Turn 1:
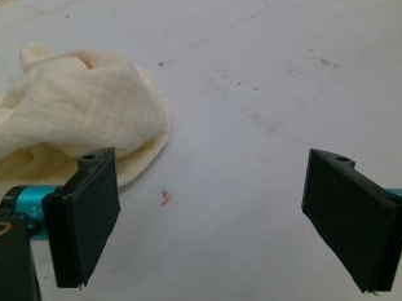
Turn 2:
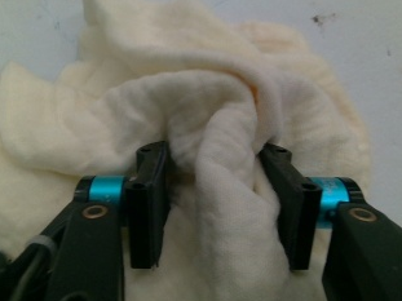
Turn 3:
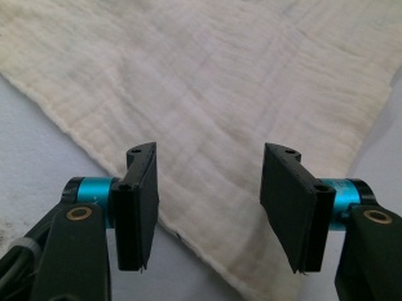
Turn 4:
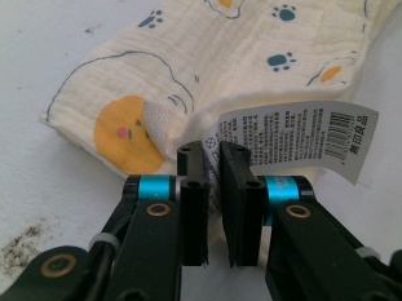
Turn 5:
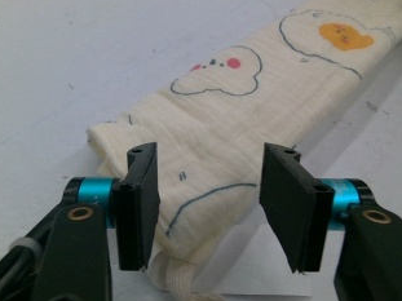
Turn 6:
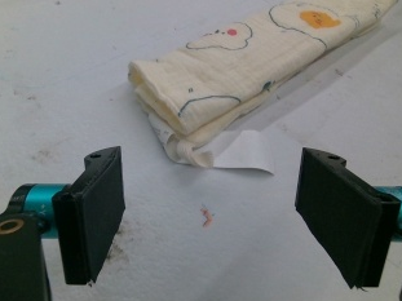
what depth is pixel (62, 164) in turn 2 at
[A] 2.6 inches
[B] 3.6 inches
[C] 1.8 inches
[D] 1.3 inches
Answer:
B
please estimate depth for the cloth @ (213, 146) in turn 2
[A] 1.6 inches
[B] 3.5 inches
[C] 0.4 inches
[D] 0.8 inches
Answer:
B
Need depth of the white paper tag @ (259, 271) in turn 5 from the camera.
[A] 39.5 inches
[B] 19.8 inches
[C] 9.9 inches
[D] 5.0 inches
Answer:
D
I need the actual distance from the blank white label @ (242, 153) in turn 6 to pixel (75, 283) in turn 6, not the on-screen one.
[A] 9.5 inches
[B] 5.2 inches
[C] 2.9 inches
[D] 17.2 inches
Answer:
B
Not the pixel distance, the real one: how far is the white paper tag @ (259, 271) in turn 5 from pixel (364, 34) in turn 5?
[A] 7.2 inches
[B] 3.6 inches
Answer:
A
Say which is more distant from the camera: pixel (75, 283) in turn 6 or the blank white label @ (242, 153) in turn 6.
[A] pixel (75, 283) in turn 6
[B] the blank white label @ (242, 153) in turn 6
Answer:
B
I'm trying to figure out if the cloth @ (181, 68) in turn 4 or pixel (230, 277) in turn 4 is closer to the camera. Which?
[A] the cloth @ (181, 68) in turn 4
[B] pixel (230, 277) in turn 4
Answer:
B
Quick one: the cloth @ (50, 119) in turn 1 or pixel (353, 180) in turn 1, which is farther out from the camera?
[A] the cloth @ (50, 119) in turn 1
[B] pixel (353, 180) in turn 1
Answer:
A
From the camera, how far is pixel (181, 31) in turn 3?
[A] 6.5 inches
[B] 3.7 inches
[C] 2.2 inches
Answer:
A
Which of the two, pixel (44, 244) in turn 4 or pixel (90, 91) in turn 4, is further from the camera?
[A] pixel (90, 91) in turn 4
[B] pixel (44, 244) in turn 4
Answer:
A
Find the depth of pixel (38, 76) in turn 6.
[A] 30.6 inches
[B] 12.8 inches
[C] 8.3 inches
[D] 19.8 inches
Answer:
C
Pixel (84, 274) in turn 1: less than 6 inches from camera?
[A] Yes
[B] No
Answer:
A
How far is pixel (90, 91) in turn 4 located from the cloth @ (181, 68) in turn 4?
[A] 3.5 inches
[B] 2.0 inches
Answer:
B
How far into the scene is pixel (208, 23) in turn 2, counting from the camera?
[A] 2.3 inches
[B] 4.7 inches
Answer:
B
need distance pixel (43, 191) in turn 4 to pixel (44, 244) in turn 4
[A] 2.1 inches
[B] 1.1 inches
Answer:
B
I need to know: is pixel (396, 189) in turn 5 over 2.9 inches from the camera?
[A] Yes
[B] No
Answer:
A
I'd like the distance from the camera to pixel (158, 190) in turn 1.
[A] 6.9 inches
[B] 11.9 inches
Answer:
A
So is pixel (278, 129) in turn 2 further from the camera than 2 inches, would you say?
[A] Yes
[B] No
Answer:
A
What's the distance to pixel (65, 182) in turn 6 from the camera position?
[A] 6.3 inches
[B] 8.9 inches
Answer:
A
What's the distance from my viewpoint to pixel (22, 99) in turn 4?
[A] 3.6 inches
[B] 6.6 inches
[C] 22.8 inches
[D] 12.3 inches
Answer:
B
